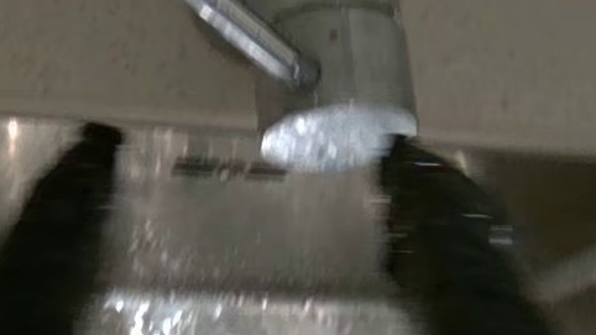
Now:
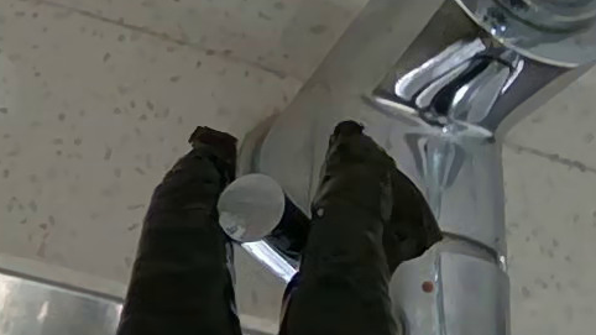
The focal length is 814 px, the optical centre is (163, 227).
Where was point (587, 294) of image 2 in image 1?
[500, 53]
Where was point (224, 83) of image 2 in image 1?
out of view
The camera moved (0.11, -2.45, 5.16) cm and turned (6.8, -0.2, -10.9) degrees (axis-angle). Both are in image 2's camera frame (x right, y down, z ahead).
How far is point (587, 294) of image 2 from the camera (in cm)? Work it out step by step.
Same point in image 1: (500, 53)
Lens distortion: small
With the camera's turn undone = (500, 53) rotated by (-6.8, 0.2, 10.9) degrees = (516, 217)
Parallax in y = 217 - 294 = -77 px
Pixels from centre = 217 - 227 = -10 px
Depth = (focal length * move down - pixels from centre * move ahead) / parallax = (814 * (-2.45) - (-10) * 5.16) / (-77) = (-1994.3 - (-51.6)) / (-77) = -1942.7 / (-77) = 25.2 cm
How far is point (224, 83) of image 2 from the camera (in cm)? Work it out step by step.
Same point in image 1: out of view, so can't triangulate
Depth ≈ 24.1 cm
